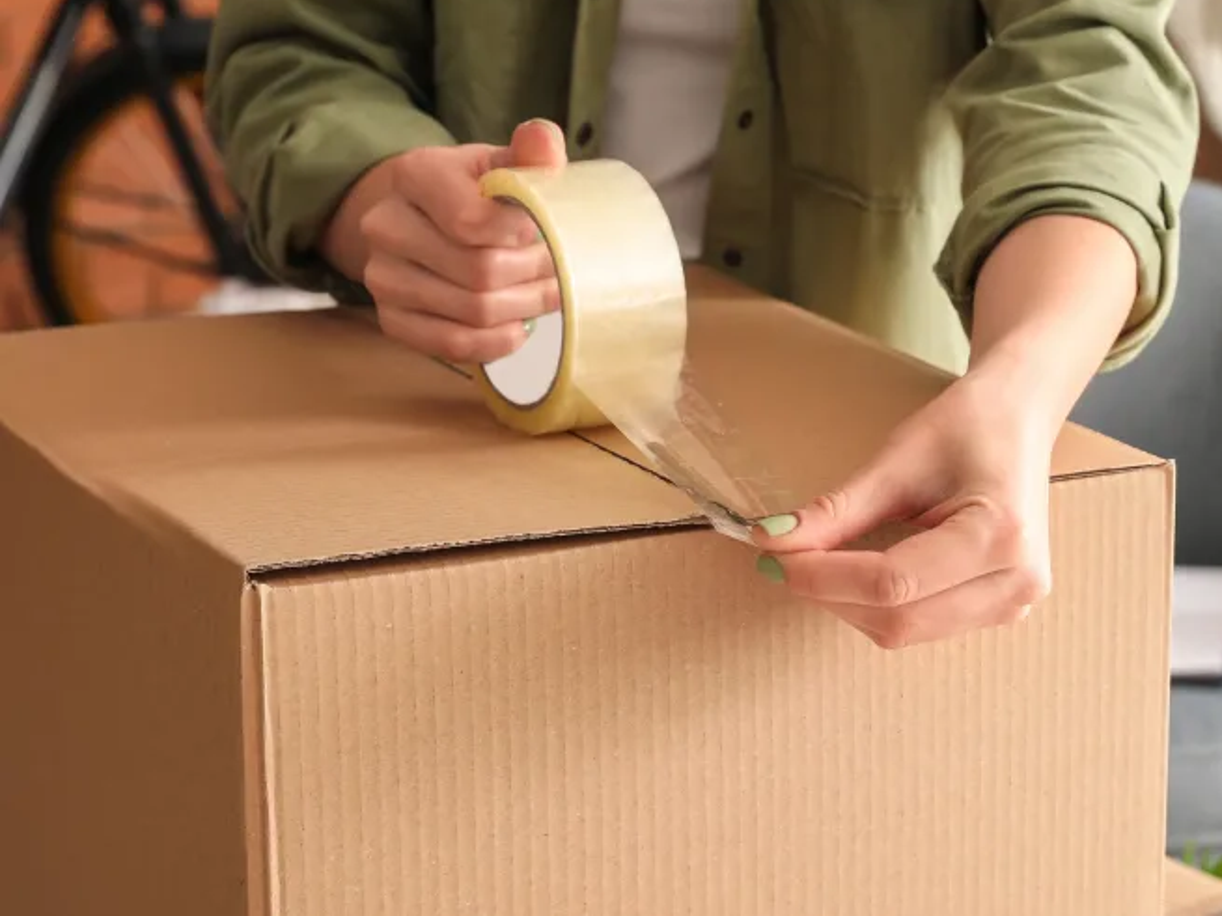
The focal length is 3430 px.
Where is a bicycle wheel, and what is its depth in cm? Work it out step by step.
Position in the image: (122, 194)
Opposite edges: (105, 319), (165, 28)
Size in pixels = √((165 − 105)² + (319 − 28)²) = 297 px
Actual size ≈ 39.7 cm
Depth = focal length × actual size / size in pixels = 3430 × 39.7 / 297 = 458.5 cm
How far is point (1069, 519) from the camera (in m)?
1.958
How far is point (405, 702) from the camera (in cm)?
187.6
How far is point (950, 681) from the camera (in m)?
1.956
